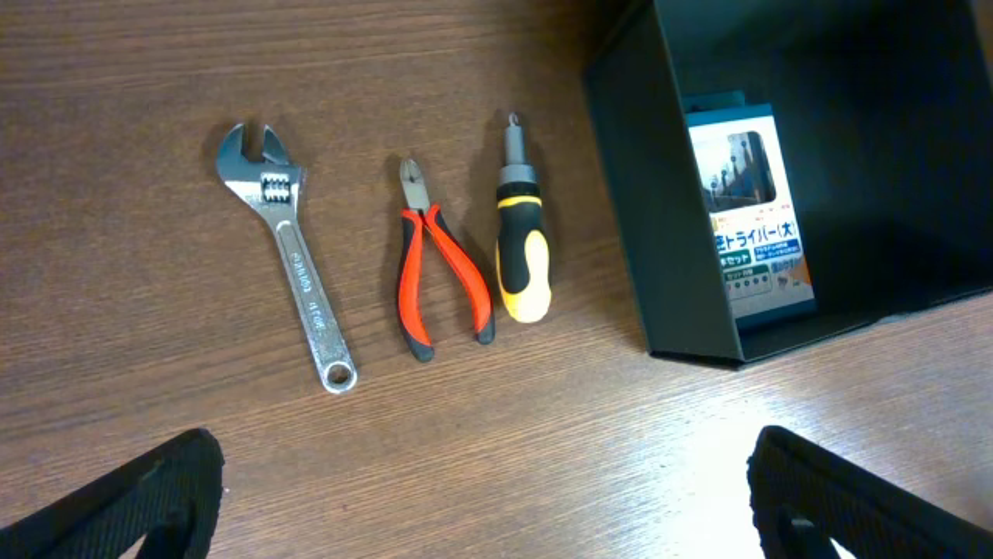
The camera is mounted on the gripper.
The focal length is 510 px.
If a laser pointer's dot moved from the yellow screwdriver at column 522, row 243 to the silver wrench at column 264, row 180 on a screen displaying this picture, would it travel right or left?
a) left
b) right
a)
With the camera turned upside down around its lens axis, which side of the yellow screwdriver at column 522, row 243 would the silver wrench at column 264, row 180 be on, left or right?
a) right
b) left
a)
